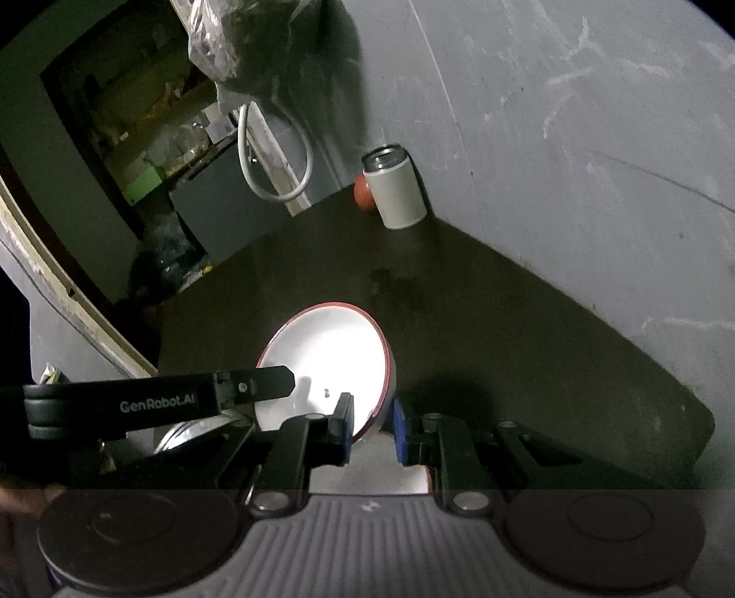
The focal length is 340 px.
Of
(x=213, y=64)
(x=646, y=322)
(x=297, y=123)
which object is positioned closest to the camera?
(x=646, y=322)

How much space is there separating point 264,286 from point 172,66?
1795 mm

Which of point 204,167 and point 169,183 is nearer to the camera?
point 204,167

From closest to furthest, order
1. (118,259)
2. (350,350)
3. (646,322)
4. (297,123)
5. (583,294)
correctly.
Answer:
(350,350) → (646,322) → (583,294) → (297,123) → (118,259)

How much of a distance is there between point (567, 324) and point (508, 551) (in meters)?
0.268

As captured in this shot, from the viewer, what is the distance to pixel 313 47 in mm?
412

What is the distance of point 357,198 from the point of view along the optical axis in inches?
19.72

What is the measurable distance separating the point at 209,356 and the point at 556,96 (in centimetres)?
47.8

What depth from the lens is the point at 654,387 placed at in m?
0.190

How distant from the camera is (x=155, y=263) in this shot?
4.957 ft

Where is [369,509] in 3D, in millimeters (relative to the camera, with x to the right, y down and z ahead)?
(-1, 33, 53)

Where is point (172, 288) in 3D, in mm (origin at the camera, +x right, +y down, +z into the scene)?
(-1038, -164, 1557)

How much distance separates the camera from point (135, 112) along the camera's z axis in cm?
129.1

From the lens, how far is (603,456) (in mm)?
179

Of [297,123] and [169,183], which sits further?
[169,183]

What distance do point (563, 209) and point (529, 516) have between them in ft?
0.836

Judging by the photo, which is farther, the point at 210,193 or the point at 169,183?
the point at 169,183

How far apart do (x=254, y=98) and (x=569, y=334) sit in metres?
0.699

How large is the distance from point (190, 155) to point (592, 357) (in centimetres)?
205.3

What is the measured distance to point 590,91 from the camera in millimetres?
140

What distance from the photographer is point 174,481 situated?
0.056 meters

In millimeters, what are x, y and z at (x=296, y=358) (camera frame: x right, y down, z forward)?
(-43, 21, 186)

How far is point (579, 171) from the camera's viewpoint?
19.3cm
